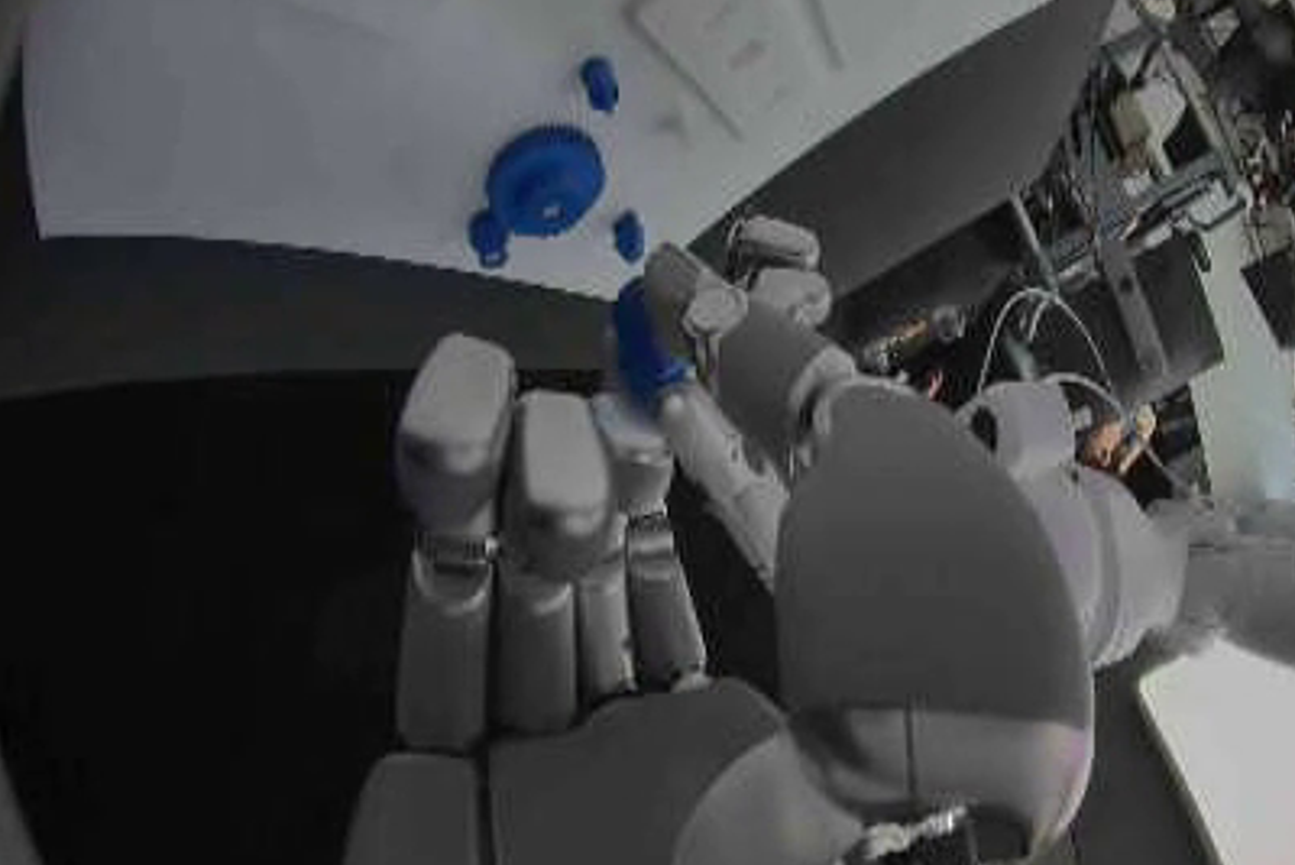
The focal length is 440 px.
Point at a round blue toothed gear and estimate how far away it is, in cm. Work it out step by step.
Pixel: (545, 176)
Endpoints: (545, 127), (545, 234)
Size in pixels = 234 - 127 = 107 px
Physical size ≈ 4.6 cm
Depth = focal length * physical size / size in pixels = 440 * 4.6 / 107 = 18.9 cm
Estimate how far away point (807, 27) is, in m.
0.18
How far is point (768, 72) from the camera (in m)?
0.20
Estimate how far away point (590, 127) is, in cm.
19.1
